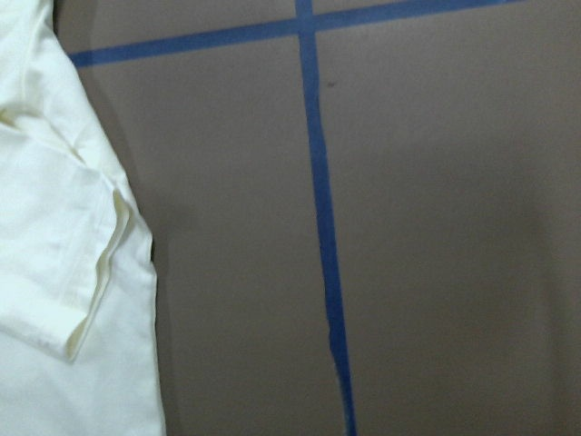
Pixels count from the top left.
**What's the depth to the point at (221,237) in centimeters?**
24.8

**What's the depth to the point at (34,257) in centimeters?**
25.9

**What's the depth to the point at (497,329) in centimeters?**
23.0

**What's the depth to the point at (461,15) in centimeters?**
23.7

